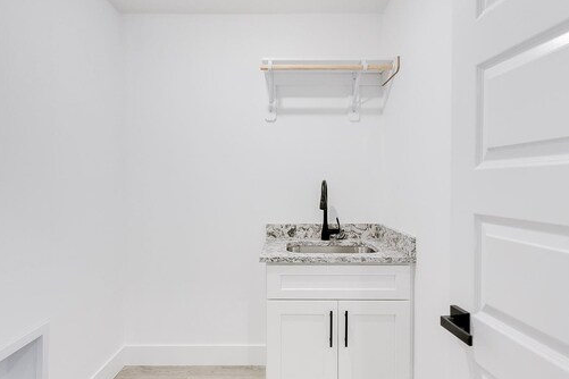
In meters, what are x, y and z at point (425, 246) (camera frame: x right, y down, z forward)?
(0.68, 0.28, 1.80)

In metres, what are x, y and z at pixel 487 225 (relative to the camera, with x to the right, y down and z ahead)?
(0.41, 0.07, 0.74)

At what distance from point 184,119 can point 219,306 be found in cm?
132

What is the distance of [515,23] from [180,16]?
7.85 ft

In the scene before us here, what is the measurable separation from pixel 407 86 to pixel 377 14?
0.80 metres

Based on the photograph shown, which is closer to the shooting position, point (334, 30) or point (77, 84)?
point (77, 84)

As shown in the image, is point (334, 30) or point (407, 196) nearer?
point (407, 196)

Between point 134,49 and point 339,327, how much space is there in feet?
7.33

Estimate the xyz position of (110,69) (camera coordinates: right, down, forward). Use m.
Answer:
(-1.11, -0.76, 2.41)

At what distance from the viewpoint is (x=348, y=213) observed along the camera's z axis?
2583 mm

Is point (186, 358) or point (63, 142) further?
point (186, 358)

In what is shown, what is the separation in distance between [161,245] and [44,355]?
983mm

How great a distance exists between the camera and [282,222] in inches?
102

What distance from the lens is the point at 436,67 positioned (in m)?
1.66

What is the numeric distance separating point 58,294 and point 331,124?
1879 mm

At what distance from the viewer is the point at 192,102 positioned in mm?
2584

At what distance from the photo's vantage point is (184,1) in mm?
2407

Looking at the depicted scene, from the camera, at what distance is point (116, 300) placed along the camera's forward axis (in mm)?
2487

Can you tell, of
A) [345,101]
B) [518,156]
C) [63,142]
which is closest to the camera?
[518,156]

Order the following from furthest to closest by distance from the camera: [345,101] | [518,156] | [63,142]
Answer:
[345,101], [63,142], [518,156]

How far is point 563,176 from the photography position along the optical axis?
55 centimetres

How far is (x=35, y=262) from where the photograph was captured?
1.68 metres

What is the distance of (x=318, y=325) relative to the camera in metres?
1.92
